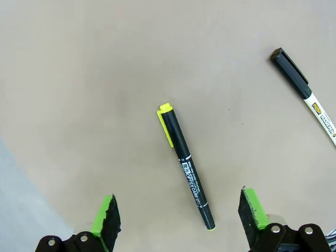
Input: Distance from camera: which is greater, point column 165, row 23 or point column 200, row 182?
Output: point column 200, row 182
Input: What's the distance to the thin black pen at column 186, row 166 from the camera position (cm)?
Output: 18.5 cm
Input: Checking: how far is point column 45, row 182 from my camera right now (cm)?
Output: 19.8 cm
